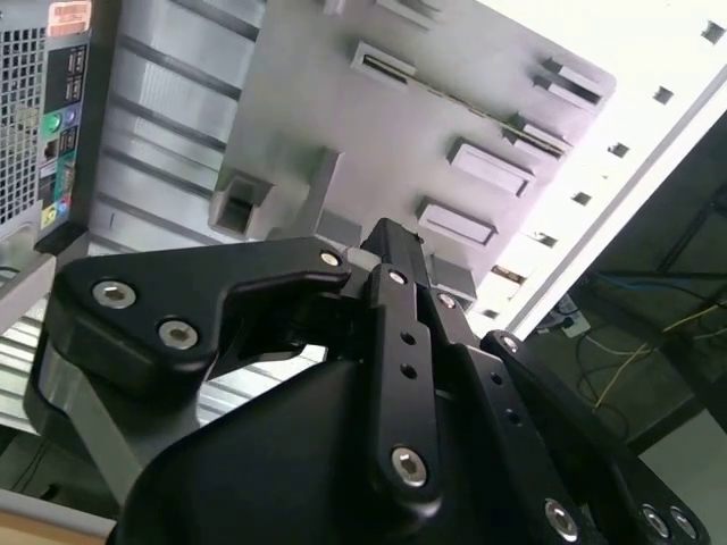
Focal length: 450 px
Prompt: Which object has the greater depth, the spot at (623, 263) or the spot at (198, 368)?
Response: the spot at (623, 263)

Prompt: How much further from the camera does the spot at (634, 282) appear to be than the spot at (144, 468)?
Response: 116.1 centimetres

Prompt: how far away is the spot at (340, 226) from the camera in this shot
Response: 32.4 centimetres

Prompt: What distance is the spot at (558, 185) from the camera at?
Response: 32.4 centimetres

